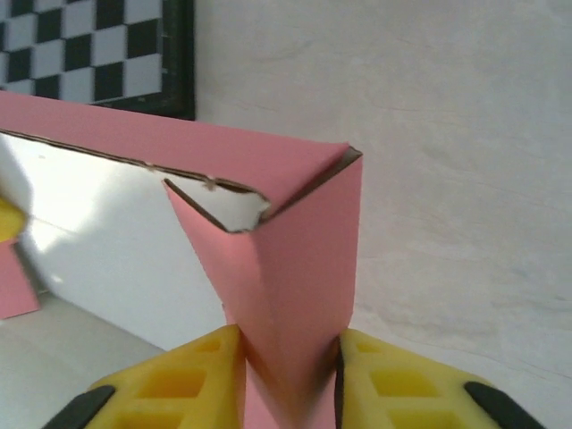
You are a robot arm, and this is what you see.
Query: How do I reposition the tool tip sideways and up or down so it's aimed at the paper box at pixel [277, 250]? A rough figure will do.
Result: Left 0cm, up 4cm
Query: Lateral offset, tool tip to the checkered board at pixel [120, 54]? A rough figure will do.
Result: Left 17cm
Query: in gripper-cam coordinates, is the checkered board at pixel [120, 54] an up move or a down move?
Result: Up
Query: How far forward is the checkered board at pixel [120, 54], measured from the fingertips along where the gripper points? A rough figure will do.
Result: 33cm
